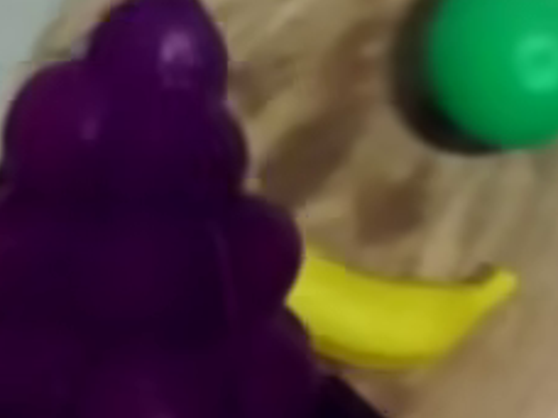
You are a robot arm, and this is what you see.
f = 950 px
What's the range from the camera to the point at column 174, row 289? 10.8 cm
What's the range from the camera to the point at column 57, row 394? 10.2 cm
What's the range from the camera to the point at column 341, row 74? 38.7 cm
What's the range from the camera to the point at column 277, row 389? 11.5 cm
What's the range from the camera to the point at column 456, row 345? 39.0 cm
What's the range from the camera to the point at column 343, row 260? 38.5 cm
